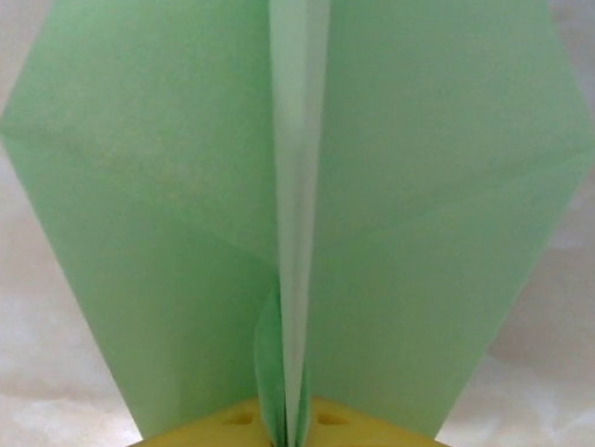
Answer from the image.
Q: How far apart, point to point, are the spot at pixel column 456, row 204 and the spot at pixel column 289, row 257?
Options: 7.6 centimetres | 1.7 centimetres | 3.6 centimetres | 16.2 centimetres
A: 3.6 centimetres
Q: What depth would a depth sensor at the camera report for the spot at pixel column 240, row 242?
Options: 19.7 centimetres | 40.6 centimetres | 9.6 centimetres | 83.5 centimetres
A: 9.6 centimetres
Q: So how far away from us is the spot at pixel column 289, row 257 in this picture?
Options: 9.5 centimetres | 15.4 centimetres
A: 9.5 centimetres
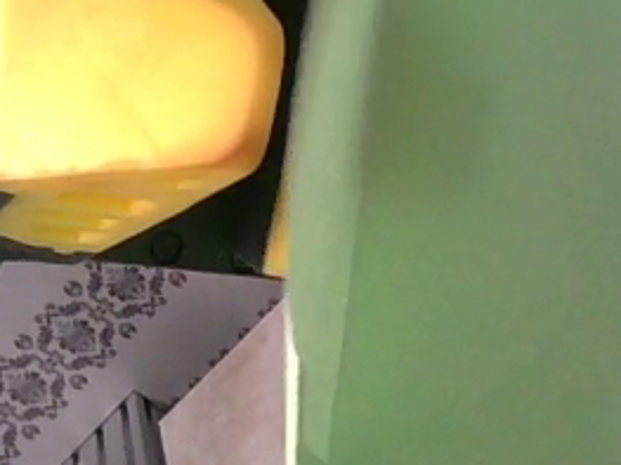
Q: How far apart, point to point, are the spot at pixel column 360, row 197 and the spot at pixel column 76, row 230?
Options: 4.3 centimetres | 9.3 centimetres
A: 4.3 centimetres
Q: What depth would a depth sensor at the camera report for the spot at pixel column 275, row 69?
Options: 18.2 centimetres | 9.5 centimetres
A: 9.5 centimetres
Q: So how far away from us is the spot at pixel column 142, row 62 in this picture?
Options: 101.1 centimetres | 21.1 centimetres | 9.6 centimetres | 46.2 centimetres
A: 9.6 centimetres
